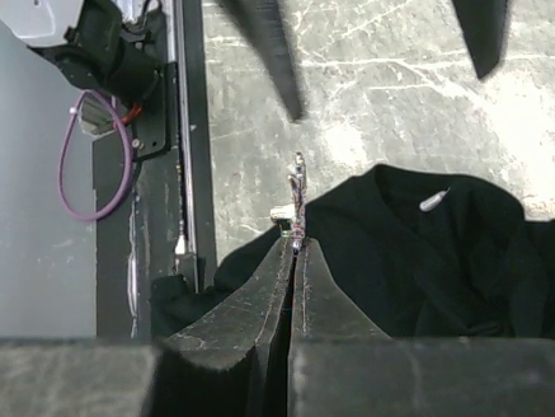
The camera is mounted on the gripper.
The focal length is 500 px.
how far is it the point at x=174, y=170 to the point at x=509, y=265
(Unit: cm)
roughly 36.4 cm
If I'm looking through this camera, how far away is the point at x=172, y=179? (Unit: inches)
roughly 22.2 in
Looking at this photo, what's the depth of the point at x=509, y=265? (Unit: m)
roughly 0.347 m
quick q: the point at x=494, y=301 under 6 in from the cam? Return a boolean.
false
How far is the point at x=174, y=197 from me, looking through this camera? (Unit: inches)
roughly 21.9 in
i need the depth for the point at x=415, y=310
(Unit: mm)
roughly 394 mm
